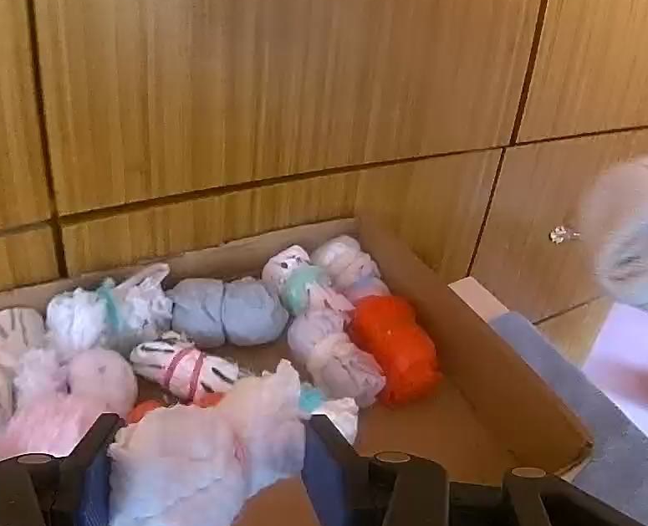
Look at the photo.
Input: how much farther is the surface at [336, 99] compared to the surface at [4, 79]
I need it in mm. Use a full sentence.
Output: From the camera, the surface at [336, 99] is more distant than the surface at [4, 79] by 109 mm.
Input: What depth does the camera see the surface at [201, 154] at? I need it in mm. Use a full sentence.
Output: The distance from the camera to the surface at [201, 154] is 358 mm.
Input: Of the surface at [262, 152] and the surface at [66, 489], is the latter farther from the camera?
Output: no
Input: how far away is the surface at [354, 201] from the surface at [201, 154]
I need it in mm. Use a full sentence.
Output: The 3D distance between the surface at [201, 154] and the surface at [354, 201] comes to 119 mm.
